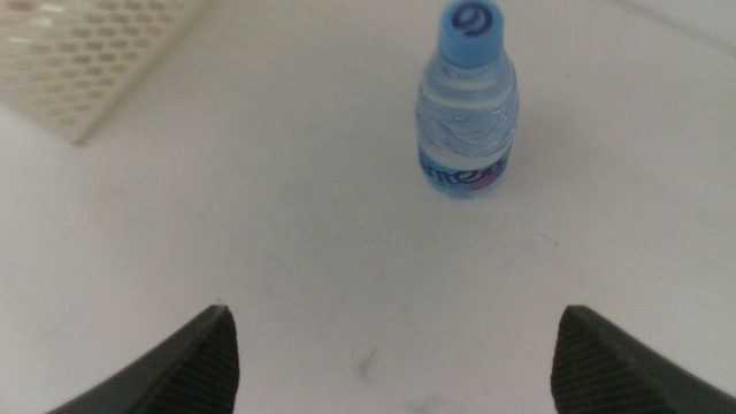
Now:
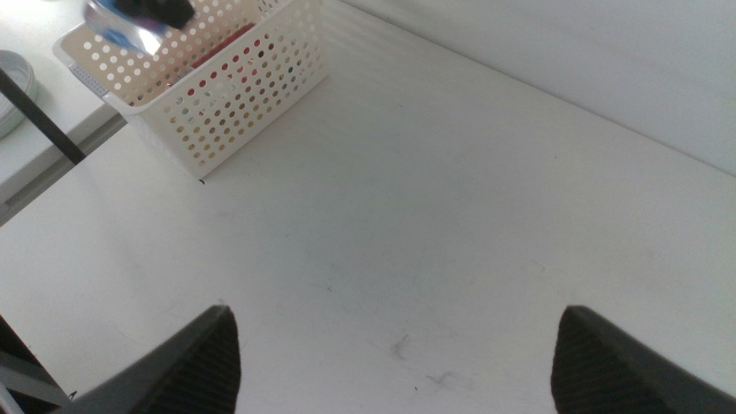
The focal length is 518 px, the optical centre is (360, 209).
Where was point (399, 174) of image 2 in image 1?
[349, 111]
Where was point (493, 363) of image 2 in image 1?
[494, 379]
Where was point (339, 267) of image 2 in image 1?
[277, 256]
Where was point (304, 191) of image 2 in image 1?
[220, 148]
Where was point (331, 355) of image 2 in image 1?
[275, 385]
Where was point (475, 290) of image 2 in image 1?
[463, 274]
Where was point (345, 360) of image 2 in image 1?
[294, 390]
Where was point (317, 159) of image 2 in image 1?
[235, 98]
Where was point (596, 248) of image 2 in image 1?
[626, 198]
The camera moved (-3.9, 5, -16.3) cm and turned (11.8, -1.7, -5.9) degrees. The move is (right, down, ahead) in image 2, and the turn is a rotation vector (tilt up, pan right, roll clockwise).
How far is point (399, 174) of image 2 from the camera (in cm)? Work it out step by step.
In image 1: (349, 111)
Lens distortion: small
Without the rotation = (349, 111) rotated by (-11.8, 1.7, 5.9) degrees = (369, 219)
Disparity in y = 219 − 174 = 45 px
Pixels from centre = 219 − 209 = 10 px
Depth = (focal length × move down − pixels from centre × move ahead) / disparity = (518 × 5 − 10 × (-16.3)) / 45 = (2590 − (-163)) / 45 = 2753 / 45 = 61.2 cm
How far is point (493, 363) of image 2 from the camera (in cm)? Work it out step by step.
In image 1: (494, 379)
Lens distortion: small
Without the rotation = (494, 379) rotated by (-11.8, 1.7, 5.9) degrees = (499, 525)
Disparity in y = 525 − 363 = 162 px
Pixels from centre = 525 − 209 = 316 px
Depth = (focal length × move down − pixels from centre × move ahead) / disparity = (518 × 5 − 316 × (-16.3)) / 162 = (2590 − (-5150.8)) / 162 = 7740.8 / 162 = 47.8 cm
